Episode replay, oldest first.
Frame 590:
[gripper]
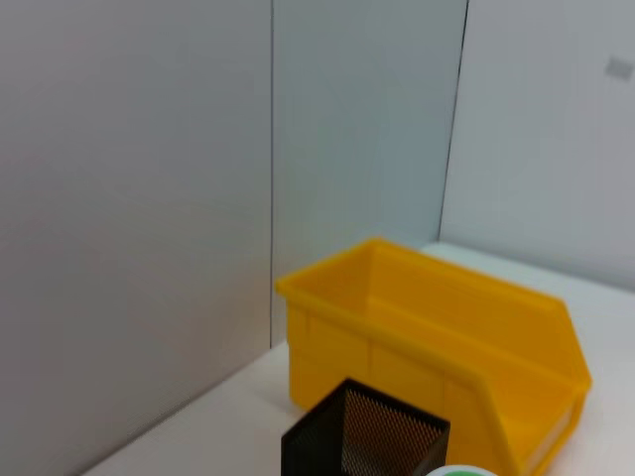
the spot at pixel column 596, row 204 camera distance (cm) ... 80.5
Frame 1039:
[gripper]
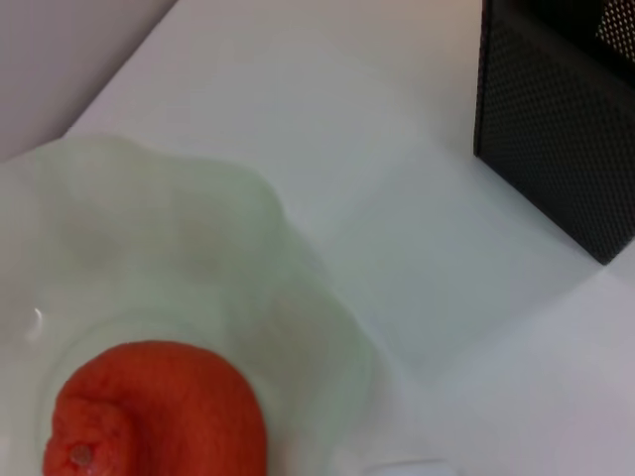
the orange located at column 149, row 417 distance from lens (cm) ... 21.3
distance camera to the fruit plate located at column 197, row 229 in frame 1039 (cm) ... 24.8
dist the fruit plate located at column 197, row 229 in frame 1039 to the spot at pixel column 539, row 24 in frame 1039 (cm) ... 14.7
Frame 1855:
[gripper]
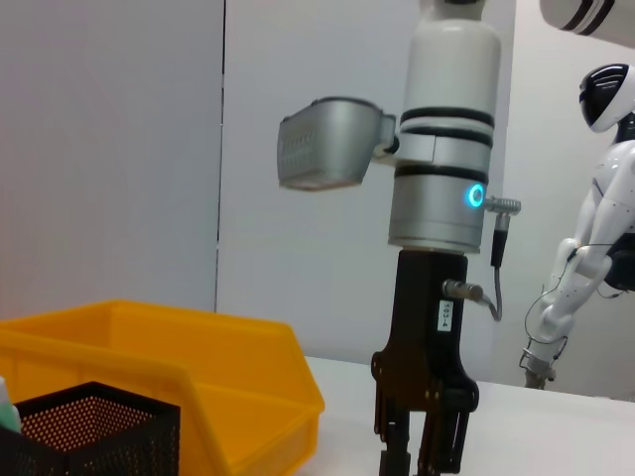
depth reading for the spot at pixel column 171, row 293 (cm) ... 79.9
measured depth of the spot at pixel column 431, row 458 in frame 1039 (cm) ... 23.3
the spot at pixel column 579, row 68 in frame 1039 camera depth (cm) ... 15.7
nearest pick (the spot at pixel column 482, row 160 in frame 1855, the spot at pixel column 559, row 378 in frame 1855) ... spot at pixel column 482, row 160 in frame 1855
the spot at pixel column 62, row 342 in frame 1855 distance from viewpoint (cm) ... 40.8
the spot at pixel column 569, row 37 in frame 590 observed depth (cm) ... 76.2
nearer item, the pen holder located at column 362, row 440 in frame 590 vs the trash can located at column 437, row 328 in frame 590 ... pen holder
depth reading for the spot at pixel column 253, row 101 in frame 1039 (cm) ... 29.8
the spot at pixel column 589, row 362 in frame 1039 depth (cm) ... 23.0
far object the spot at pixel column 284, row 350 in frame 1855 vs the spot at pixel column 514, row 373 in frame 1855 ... spot at pixel column 514, row 373 in frame 1855
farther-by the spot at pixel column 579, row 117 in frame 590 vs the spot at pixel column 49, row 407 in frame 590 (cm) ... 36.7
